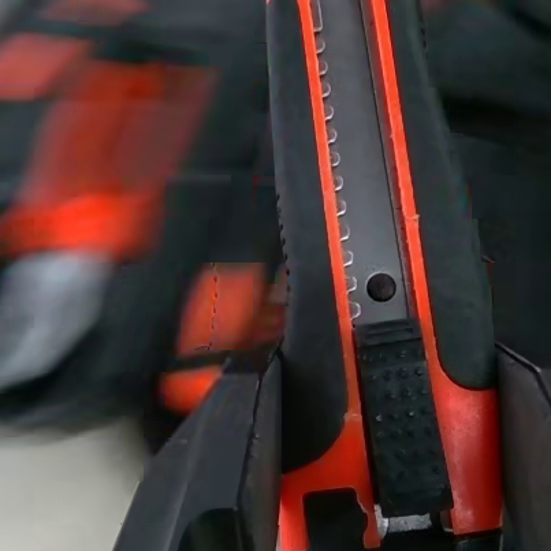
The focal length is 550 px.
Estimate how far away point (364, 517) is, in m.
0.09
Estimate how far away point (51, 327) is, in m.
0.17
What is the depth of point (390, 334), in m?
0.10
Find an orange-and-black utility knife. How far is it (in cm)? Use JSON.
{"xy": [390, 492], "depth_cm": 8.9}
